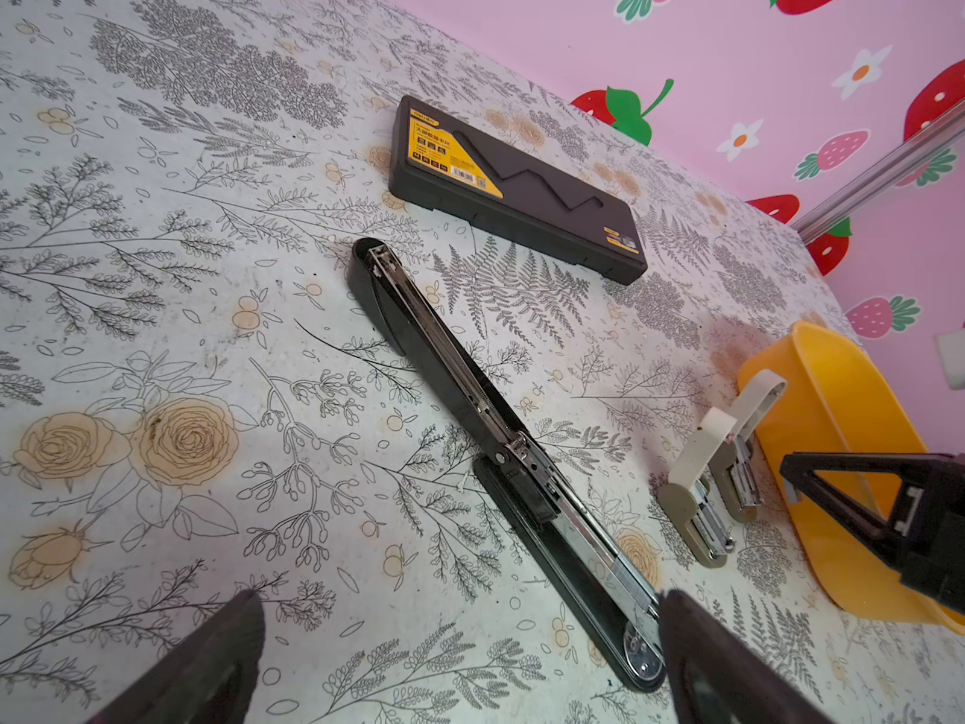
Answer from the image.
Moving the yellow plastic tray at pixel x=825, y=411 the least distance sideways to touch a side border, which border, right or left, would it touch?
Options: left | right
right

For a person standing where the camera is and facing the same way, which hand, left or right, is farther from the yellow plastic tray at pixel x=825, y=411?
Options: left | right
left

